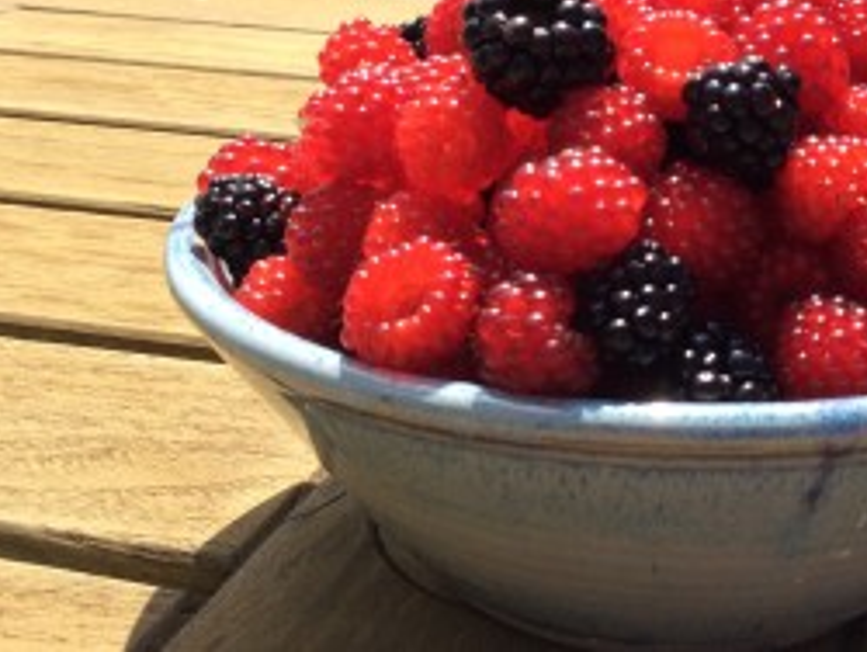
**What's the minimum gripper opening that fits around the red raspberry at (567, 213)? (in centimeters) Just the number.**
1.8

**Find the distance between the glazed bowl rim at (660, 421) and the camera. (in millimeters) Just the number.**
378

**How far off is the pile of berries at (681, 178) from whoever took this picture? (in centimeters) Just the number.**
42.3

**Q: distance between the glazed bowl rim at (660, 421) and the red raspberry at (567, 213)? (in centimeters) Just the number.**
4.0

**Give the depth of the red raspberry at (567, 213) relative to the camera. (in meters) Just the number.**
0.404

